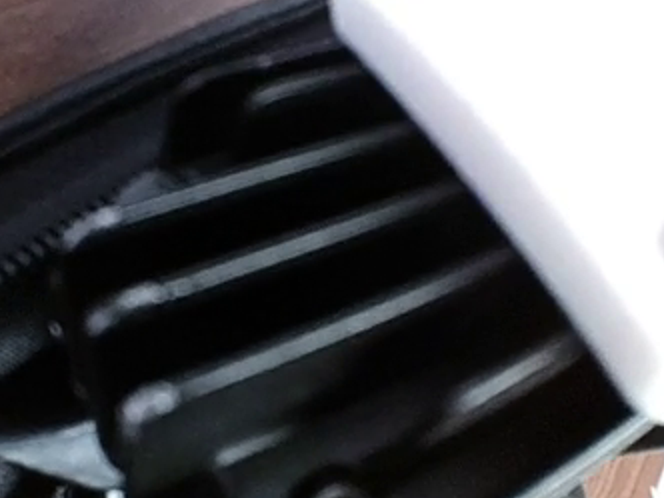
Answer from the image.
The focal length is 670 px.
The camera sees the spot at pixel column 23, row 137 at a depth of 0.098 m.
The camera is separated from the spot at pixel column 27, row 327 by 0.089 m.
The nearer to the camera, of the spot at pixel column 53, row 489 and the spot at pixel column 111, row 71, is the spot at pixel column 53, row 489.
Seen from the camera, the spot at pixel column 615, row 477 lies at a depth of 0.253 m.
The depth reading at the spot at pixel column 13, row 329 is 0.087 m.
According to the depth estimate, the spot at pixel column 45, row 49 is 0.108 m from the camera.
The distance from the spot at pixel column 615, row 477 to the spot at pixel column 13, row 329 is 0.247 m.
